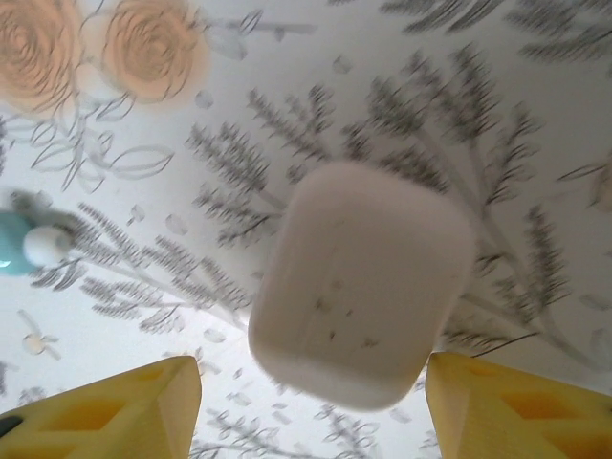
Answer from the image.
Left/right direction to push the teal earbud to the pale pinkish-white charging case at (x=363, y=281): right.
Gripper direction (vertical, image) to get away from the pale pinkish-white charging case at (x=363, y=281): down.
